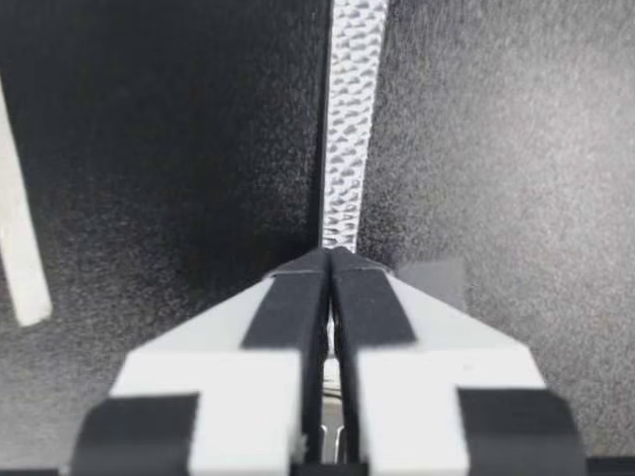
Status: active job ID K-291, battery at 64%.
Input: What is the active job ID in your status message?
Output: The active job ID is K-291.
Input: Say the depth of the spot at pixel x=350, y=127. In cm, please.
Output: 16.4
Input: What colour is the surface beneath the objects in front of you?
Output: Black or dark grey
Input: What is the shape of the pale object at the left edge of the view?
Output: Long, thin and straight
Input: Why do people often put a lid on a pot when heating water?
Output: A lid traps heat and steam, so the water boils faster.
Input: Distance of pixel x=153, y=63 relative to the spot at pixel x=350, y=127? In cm, please.
Output: 5.1
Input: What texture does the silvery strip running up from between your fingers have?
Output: Bumpy, dimpled pattern
Input: Distance of pixel x=224, y=273 from the lens? In cm, please.
Output: 17.2
